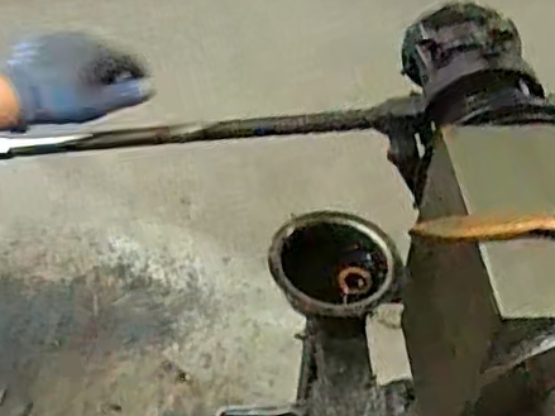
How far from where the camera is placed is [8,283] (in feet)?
5.646

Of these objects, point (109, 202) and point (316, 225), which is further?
point (109, 202)

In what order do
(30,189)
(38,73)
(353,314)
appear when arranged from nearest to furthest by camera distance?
(38,73) < (353,314) < (30,189)

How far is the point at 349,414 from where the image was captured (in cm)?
73.6

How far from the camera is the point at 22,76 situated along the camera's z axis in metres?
0.574

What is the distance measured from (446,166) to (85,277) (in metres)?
1.320

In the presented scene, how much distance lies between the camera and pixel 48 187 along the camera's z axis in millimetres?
1790

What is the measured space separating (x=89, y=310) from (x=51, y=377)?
0.177m

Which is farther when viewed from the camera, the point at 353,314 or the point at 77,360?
the point at 77,360

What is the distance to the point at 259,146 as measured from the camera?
172.4 centimetres

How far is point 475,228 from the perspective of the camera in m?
0.464

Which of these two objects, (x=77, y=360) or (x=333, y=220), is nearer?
(x=333, y=220)

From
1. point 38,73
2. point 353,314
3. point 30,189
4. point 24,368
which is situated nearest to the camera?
point 38,73

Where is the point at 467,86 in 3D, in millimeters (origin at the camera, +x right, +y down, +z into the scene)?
(163, -104, 648)

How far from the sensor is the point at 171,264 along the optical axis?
5.777 feet

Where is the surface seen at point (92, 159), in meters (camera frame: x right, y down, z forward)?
(-0.423, -0.110, 1.751)

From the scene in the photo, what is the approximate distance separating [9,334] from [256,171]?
64.8 centimetres

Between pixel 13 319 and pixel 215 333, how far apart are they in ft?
1.435

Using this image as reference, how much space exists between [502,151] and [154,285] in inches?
50.42

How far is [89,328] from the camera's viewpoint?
1.657 m

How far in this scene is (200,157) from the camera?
1.736 meters

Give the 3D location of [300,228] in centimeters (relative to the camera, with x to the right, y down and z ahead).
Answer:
(2.4, 2.2, 80.6)

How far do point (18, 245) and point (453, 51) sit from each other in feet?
4.458
